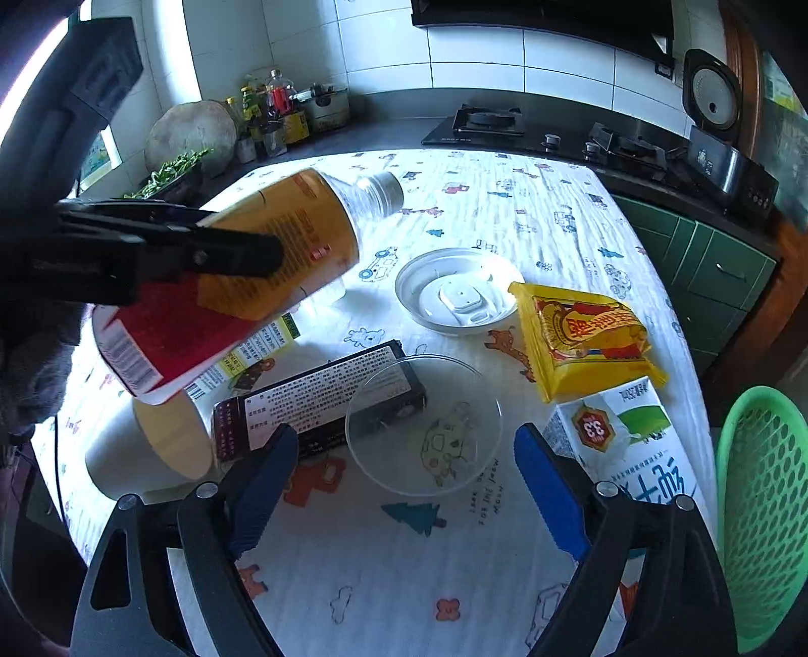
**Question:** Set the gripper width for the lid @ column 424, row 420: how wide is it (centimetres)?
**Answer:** 8.7 centimetres.

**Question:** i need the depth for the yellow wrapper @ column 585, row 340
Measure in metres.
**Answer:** 0.152 metres.

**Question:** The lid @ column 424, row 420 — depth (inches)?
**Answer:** 6.8 inches.

